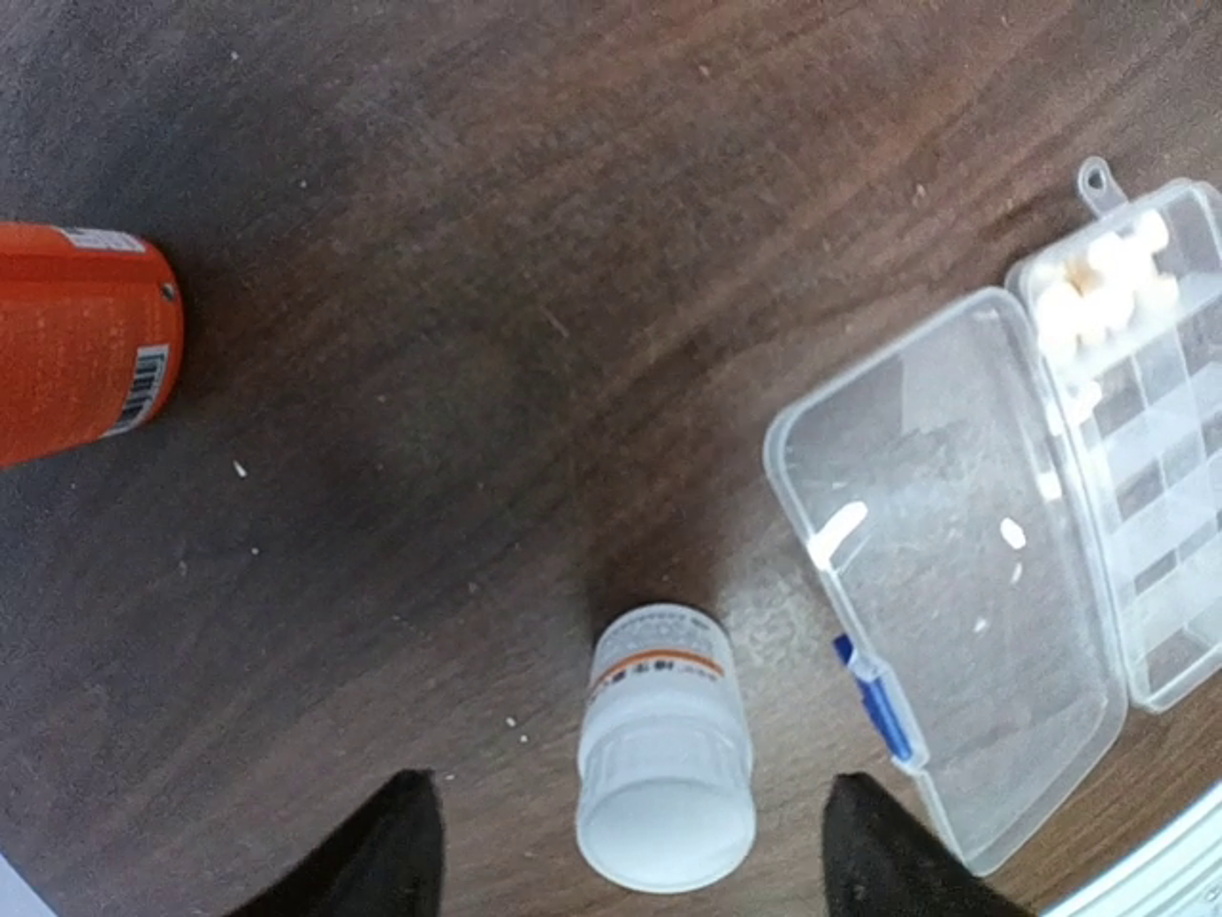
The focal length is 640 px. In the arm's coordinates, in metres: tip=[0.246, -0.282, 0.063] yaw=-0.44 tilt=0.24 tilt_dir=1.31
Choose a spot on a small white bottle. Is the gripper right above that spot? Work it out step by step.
Small white bottle: pixel (663, 759)
Where the gripper would land: (636, 811)
Error right in the image: about 0.004 m
Error up in the image: about 0.008 m
Image right, in the arm's axes = (cos(yaw), sin(yaw)) = (cos(-0.44), sin(-0.44)) = (0.905, -0.426)
Image up, in the arm's axes = (-sin(yaw), cos(yaw)) = (0.426, 0.905)
Move = error right * image right + error up * image up = 0.004 * (0.905, -0.426) + 0.008 * (0.426, 0.905) = (0.007, 0.006) m
Goal = tip + move = (0.246, -0.282) + (0.007, 0.006) = (0.253, -0.276) m
Distance to move = sqrt(0.007^2 + 0.006^2) = 0.009 m
Lined up (within 0.02 m)? 0.009 < 0.02, so yes
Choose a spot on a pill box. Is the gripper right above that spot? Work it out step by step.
Pill box: pixel (999, 491)
Where the gripper would land: (636, 811)
Error right in the image: about 0.082 m
Error up in the image: about 0.041 m
Image right, in the arm's axes = (cos(yaw), sin(yaw)) = (cos(-0.44), sin(-0.44)) = (0.905, -0.426)
Image up, in the arm's axes = (-sin(yaw), cos(yaw)) = (0.426, 0.905)
Move = error right * image right + error up * image up = 0.082 * (0.905, -0.426) + 0.041 * (0.426, 0.905) = (0.092, 0.002) m
Goal = tip + move = (0.246, -0.282) + (0.092, 0.002) = (0.338, -0.280) m
Distance to move = sqrt(0.092^2 + 0.002^2) = 0.092 m
Lined up (within 0.02 m)? 0.092 >= 0.02, so no
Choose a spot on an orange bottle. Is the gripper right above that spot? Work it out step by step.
Orange bottle: pixel (90, 300)
Where the gripper would land: (636, 811)
Error right in the image: about -0.115 m
Error up in the image: about 0.086 m
Image right, in the arm's axes = (cos(yaw), sin(yaw)) = (cos(-0.44), sin(-0.44)) = (0.905, -0.426)
Image up, in the arm's axes = (-sin(yaw), cos(yaw)) = (0.426, 0.905)
Move = error right * image right + error up * image up = -0.115 * (0.905, -0.426) + 0.086 * (0.426, 0.905) = (-0.067, 0.127) m
Goal = tip + move = (0.246, -0.282) + (-0.067, 0.127) = (0.179, -0.155) m
Distance to move = sqrt((-0.067)^2 + 0.127^2) = 0.144 m
Lined up (within 0.02 m)? 0.144 >= 0.02, so no
